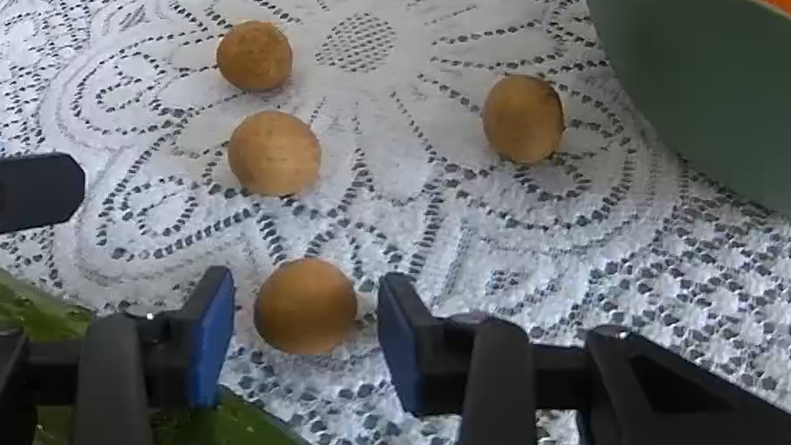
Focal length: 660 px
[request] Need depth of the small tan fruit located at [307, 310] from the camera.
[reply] 15.6 cm
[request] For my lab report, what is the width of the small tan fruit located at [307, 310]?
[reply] 2.5 cm
